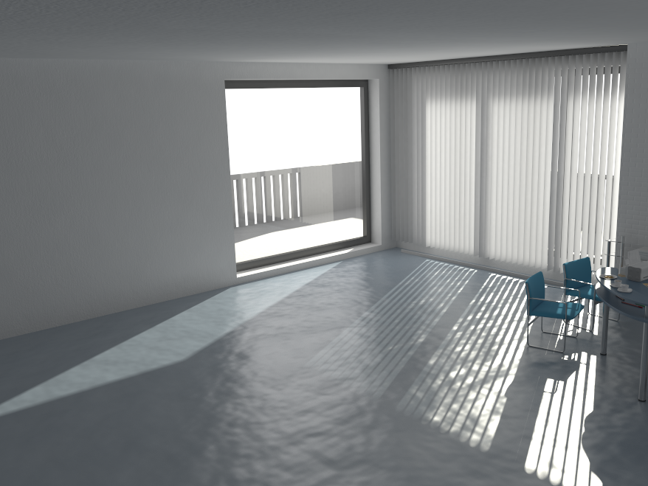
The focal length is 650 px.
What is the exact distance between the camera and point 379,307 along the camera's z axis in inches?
332

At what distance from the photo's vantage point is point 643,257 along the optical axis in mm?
7758

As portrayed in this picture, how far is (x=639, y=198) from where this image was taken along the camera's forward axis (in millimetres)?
8056

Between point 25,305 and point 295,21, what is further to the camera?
point 25,305

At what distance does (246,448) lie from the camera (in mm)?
5123

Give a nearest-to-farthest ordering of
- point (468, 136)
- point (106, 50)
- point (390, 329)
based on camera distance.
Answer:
point (106, 50) → point (390, 329) → point (468, 136)

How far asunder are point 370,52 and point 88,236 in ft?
13.8

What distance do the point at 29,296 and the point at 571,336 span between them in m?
6.31

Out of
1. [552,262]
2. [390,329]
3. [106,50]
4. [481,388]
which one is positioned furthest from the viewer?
[552,262]

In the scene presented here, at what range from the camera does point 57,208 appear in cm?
795

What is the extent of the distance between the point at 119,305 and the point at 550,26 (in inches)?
243

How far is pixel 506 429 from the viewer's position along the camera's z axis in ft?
17.2

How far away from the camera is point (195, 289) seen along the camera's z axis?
9.33 meters

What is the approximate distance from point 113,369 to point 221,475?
2.47 m

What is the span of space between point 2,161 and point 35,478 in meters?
4.07

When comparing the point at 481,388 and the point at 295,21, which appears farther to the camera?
the point at 481,388

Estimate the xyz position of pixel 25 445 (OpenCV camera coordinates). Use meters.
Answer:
(-2.40, 1.62, 5.31)

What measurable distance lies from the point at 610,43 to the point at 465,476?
18.2ft

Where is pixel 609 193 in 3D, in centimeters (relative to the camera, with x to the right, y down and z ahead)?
(373, -65, 848)

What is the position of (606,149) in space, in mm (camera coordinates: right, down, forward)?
(3685, -1224, 8464)

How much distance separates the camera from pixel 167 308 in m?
8.71

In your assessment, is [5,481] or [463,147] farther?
[463,147]

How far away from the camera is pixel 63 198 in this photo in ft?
26.2
